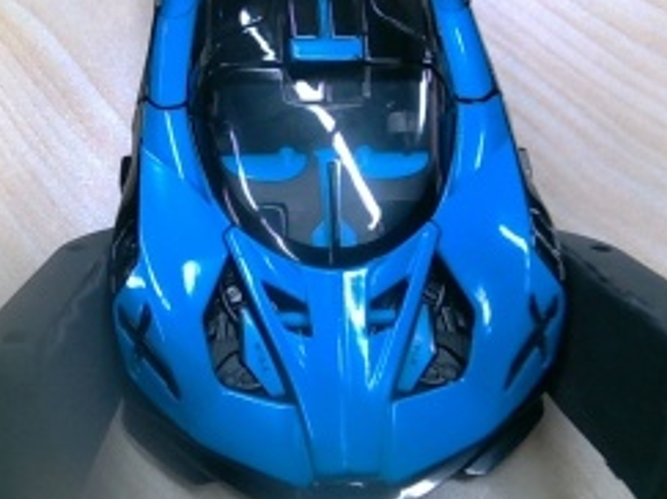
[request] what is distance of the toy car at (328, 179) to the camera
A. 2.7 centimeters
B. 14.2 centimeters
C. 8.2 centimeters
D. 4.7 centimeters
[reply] C
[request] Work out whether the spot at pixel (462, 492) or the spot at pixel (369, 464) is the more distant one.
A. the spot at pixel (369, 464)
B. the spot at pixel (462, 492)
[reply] B
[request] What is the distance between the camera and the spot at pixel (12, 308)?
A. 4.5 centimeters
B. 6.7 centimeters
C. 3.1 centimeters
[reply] B
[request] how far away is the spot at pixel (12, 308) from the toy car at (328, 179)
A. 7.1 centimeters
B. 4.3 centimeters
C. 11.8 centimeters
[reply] B
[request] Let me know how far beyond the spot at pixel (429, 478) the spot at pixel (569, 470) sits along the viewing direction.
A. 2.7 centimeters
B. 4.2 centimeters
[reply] A
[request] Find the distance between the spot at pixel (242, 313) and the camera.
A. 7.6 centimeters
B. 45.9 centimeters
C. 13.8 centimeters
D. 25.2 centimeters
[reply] A
